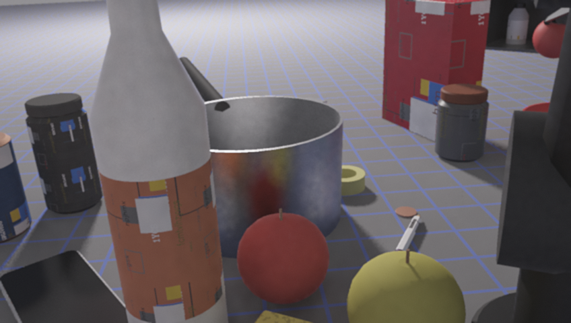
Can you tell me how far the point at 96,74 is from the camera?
4.622ft

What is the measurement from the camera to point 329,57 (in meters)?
1.493

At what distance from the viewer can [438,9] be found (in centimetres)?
73.0

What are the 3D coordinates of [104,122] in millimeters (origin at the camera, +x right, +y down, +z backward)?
(-111, -24, -310)

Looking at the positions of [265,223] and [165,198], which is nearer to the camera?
[165,198]

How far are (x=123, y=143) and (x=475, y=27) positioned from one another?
0.587 meters

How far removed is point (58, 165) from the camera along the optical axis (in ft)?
1.919

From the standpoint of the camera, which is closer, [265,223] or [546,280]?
[546,280]

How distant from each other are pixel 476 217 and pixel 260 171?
258 millimetres

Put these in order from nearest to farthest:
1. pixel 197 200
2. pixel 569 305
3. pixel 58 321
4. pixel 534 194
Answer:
pixel 534 194 < pixel 569 305 < pixel 197 200 < pixel 58 321

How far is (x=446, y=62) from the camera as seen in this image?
0.736 metres

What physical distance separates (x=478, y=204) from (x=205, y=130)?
38.1 cm

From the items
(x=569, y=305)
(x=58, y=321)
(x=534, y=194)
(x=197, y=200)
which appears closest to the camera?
(x=534, y=194)

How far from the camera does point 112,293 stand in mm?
448

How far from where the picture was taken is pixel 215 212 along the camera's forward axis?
0.366 metres

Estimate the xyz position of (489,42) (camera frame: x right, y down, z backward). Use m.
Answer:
(0.623, -0.366, -1.553)

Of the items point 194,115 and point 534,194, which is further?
point 194,115

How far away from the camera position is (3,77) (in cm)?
142.1

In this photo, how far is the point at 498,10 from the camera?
1559 mm

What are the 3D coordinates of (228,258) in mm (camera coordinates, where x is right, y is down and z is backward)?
(-57, 97, -507)

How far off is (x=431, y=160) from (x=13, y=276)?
1.762 feet

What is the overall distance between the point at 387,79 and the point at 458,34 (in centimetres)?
17.7

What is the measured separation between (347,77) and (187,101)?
3.129ft
